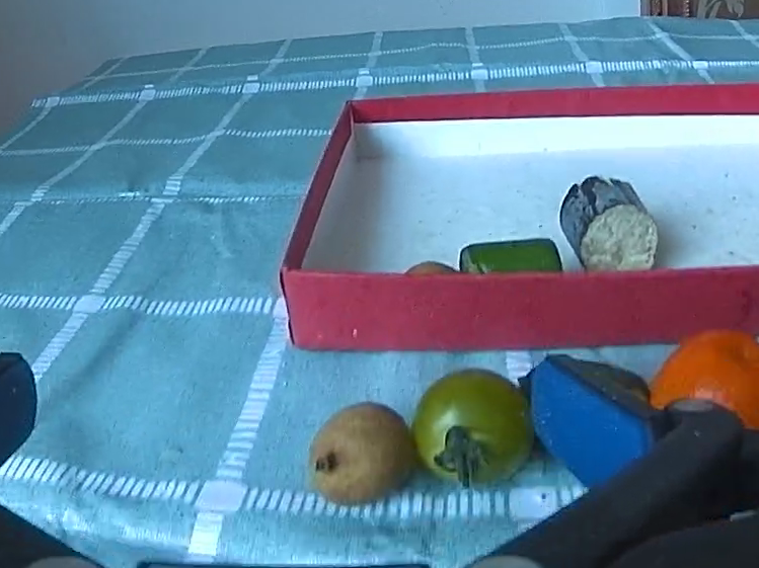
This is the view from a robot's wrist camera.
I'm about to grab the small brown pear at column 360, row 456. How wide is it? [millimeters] roughly 31 millimetres
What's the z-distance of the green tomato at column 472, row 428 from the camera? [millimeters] roughly 190 millimetres
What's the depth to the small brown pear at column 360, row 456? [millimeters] roughly 193 millimetres
